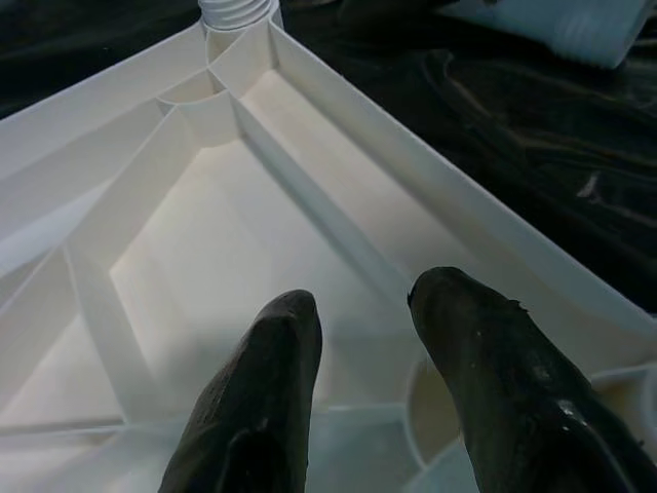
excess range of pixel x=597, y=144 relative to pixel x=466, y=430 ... 0.12 m
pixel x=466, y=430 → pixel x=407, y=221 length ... 0.10 m
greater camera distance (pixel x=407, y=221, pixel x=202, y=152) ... Pixel x=202, y=152
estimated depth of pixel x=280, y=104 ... 0.21 m
